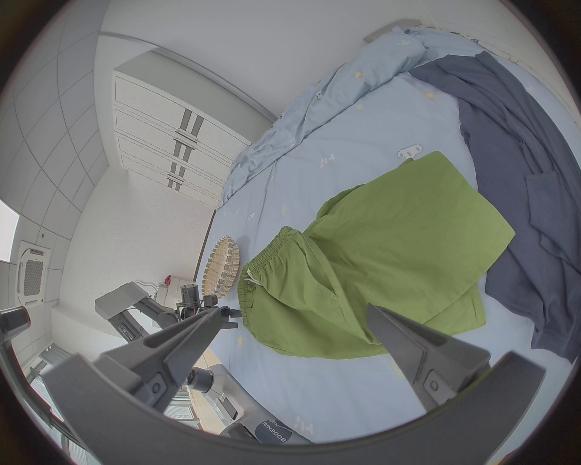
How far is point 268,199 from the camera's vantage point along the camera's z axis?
0.604 meters

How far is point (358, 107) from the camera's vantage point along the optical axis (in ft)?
1.305

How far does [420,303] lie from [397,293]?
3.4 centimetres

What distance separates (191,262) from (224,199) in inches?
95.55

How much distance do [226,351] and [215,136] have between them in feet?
5.048

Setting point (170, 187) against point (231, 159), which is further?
point (170, 187)

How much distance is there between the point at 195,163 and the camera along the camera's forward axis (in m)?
1.505

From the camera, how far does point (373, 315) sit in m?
0.079

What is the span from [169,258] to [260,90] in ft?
10.240

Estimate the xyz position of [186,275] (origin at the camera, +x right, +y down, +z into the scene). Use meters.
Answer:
(-2.145, 0.882, 2.820)

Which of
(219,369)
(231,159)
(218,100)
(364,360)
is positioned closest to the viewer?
(364,360)

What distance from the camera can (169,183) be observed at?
185.1cm

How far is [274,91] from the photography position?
1.187m

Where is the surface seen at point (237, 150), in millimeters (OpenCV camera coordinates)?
(-502, -783, 1338)

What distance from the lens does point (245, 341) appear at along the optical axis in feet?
1.312

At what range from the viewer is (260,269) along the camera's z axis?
0.356 m

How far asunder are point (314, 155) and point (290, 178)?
0.383 ft

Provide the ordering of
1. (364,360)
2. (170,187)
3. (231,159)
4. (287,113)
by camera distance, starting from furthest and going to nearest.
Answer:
(170,187), (231,159), (287,113), (364,360)

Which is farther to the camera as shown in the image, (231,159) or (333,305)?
(231,159)

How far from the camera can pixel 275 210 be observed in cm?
53.2

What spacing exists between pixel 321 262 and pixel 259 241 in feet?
1.060

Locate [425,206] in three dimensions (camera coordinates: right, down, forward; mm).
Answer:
(188, -37, 174)
